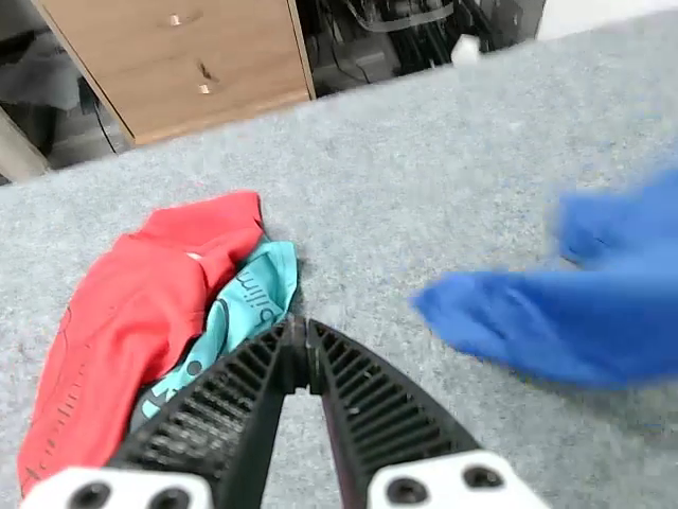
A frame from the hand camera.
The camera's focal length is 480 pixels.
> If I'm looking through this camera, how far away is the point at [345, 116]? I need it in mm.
About 549 mm
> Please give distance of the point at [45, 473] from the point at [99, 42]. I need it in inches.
About 40.2 in
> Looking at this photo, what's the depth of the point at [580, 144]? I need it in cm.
About 45.4 cm
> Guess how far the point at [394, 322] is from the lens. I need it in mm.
About 403 mm
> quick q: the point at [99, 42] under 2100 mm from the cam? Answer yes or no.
Yes
